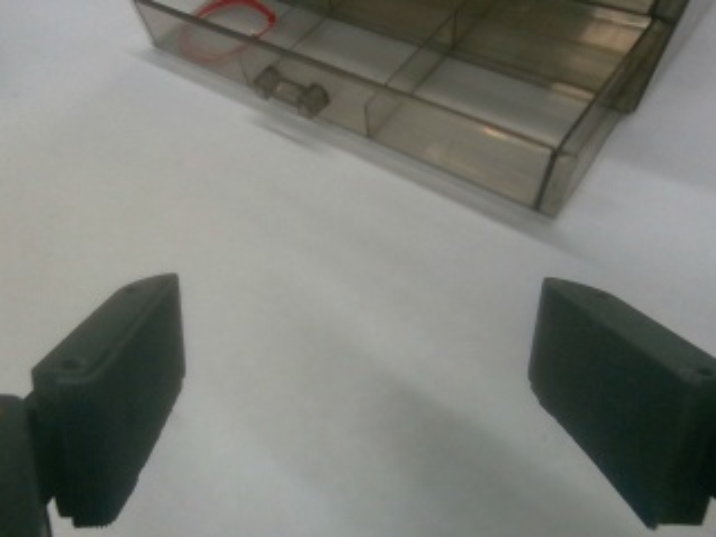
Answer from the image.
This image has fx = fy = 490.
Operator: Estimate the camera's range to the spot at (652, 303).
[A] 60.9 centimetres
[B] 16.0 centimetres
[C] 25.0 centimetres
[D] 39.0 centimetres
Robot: [B] 16.0 centimetres
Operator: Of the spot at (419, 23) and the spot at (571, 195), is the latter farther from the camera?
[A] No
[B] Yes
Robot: [A] No
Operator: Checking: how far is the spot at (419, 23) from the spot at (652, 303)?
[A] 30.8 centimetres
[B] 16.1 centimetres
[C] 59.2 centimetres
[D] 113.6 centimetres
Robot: [B] 16.1 centimetres
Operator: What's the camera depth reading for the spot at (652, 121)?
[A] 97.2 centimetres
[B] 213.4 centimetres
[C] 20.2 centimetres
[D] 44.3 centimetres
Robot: [C] 20.2 centimetres
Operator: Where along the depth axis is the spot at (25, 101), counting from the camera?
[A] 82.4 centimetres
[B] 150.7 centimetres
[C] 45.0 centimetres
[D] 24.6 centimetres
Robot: [D] 24.6 centimetres
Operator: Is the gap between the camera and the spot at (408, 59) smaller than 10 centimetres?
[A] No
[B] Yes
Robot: [A] No
